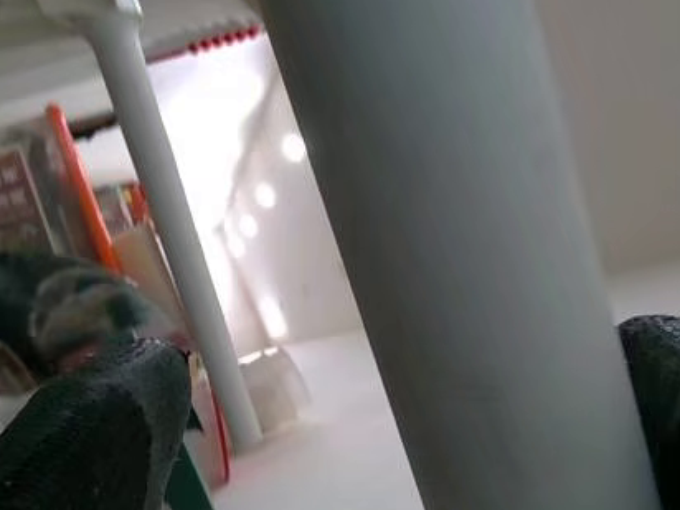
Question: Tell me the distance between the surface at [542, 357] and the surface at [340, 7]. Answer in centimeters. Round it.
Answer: Around 4 cm, point to point.

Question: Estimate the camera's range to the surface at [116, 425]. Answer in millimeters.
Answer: The depth is 74 mm.

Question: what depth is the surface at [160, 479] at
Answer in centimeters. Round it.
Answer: 9 cm, roughly.

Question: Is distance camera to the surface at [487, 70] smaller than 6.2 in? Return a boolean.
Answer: true

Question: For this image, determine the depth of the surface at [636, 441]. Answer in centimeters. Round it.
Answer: I'd say 8 cm.

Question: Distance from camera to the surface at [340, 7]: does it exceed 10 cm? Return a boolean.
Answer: false

